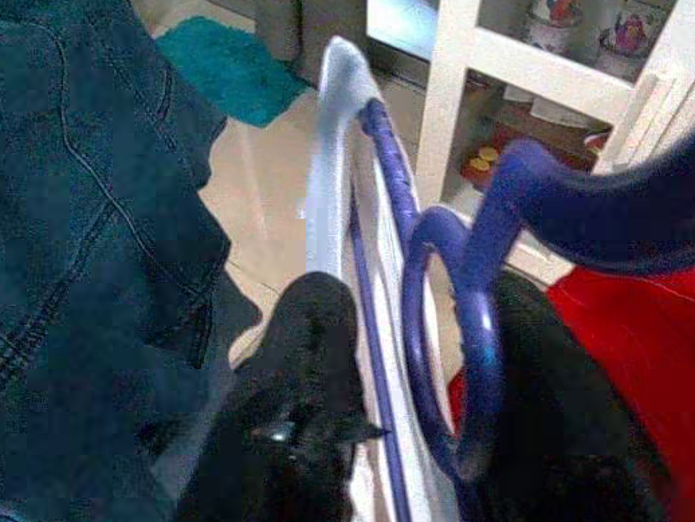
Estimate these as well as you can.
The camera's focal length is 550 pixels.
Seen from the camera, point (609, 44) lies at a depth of 70.7 centimetres.
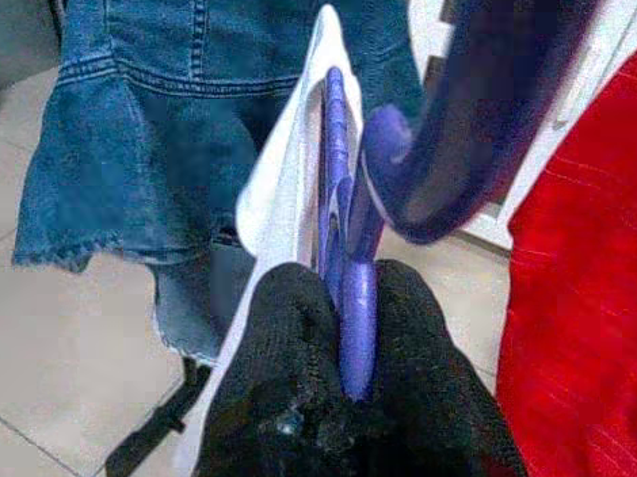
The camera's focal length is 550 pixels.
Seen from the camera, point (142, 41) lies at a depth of 30.5 centimetres.
